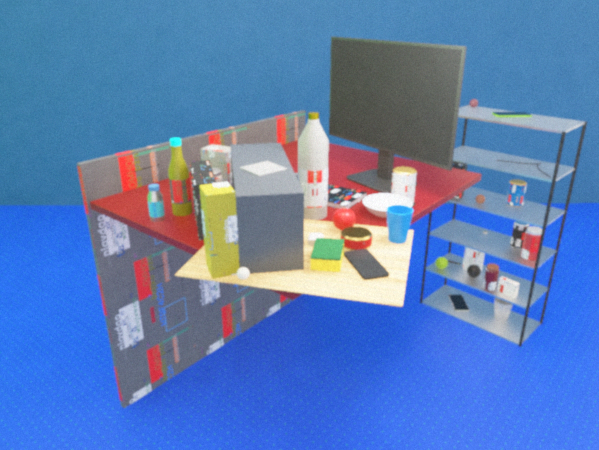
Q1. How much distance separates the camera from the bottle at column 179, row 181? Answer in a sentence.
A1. The camera is 150 centimeters from the bottle at column 179, row 181.

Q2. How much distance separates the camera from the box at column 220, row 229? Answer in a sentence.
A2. The camera is 115 centimeters from the box at column 220, row 229.

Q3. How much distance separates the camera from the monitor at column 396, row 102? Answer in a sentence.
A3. The camera is 168 centimeters from the monitor at column 396, row 102.

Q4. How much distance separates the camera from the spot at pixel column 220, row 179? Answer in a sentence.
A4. The camera is 160 centimeters from the spot at pixel column 220, row 179.

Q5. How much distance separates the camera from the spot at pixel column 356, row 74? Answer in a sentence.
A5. The camera is 180 centimeters from the spot at pixel column 356, row 74.

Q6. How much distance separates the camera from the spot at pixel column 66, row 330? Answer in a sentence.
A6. The camera is 248 centimeters from the spot at pixel column 66, row 330.

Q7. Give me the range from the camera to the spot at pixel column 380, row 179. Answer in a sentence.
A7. That's 183 centimeters.

